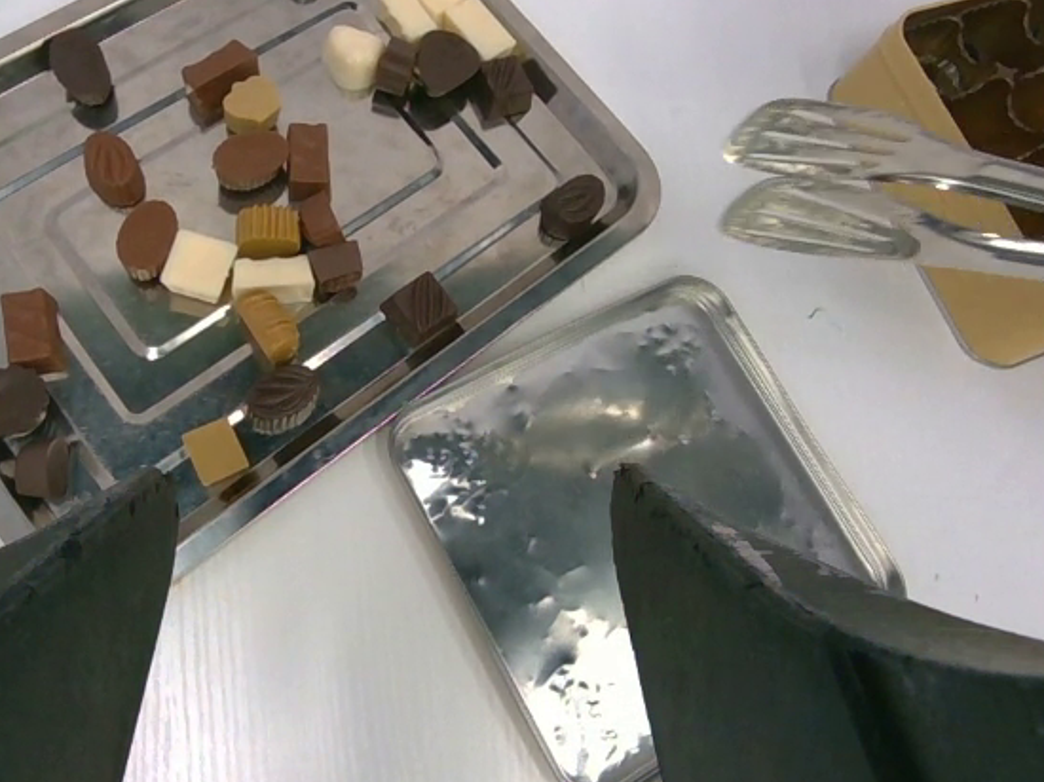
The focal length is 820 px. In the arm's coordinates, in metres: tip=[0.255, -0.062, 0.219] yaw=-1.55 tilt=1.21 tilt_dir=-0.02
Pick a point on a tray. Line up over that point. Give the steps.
Tray: at (441, 179)
Where the gripper would land: (341, 581)
Offset right in the picture ≈ 0.046 m
Offset up in the picture ≈ 0.194 m
Picture right, in the arm's axes = (cos(yaw), sin(yaw)) = (cos(-1.55), sin(-1.55)) = (0.021, -1.000)
Picture up, in the arm's axes = (-sin(yaw), cos(yaw)) = (1.000, 0.021)
Move = offset right × picture right + offset up × picture up = 0.046 × (0.021, -1.000) + 0.194 × (1.000, 0.021) = (0.195, -0.042) m
New position = tip + move = (0.255, -0.062) + (0.195, -0.042) = (0.450, -0.104) m
Distance to move = √(0.195² + (-0.042)²) = 0.199 m
Already lined up (within 0.02 m)? 0.199 ≥ 0.02, so no
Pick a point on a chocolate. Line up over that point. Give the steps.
Chocolate: at (112, 166)
Where the gripper would land: (341, 581)
Offset right in the picture ≈ -0.108 m
Offset up in the picture ≈ 0.181 m
Picture right, in the arm's axes = (cos(yaw), sin(yaw)) = (cos(-1.55), sin(-1.55)) = (0.021, -1.000)
Picture up, in the arm's axes = (-sin(yaw), cos(yaw)) = (1.000, 0.021)
Move = offset right × picture right + offset up × picture up = -0.108 × (0.021, -1.000) + 0.181 × (1.000, 0.021) = (0.179, 0.112) m
New position = tip + move = (0.255, -0.062) + (0.179, 0.112) = (0.434, 0.050) m
Distance to move = √(0.179² + 0.112²) = 0.211 m
Already lined up (within 0.02 m)? 0.211 ≥ 0.02, so no
